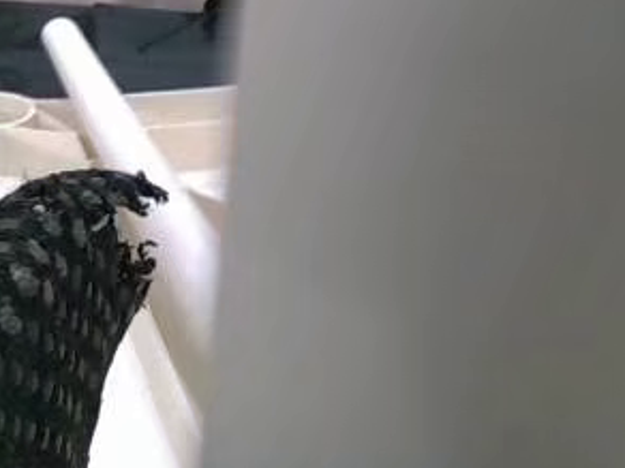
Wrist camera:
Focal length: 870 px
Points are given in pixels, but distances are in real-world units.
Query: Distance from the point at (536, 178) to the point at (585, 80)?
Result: 6mm
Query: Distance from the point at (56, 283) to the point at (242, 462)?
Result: 22mm
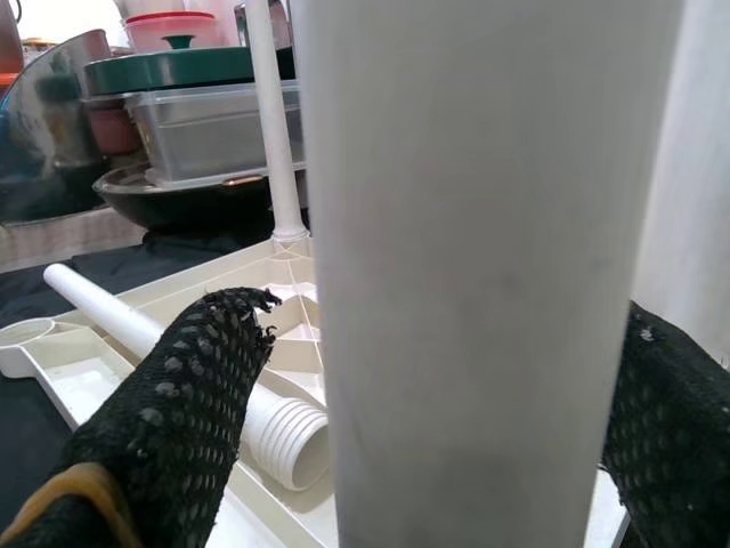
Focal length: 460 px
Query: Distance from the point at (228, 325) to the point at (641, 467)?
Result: 67mm
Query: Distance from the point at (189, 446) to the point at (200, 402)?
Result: 6mm
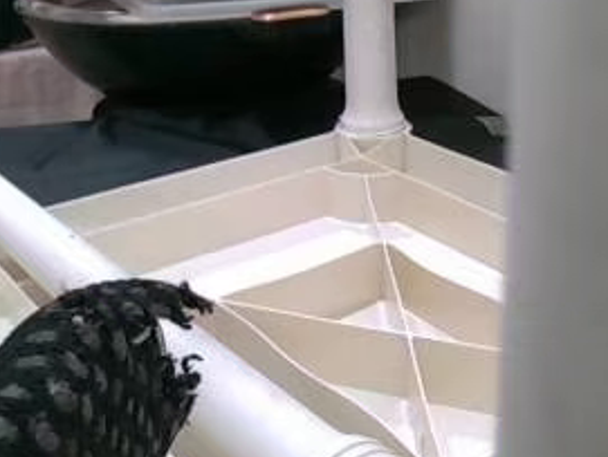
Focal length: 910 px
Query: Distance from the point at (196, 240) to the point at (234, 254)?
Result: 27mm
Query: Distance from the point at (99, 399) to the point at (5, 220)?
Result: 418mm
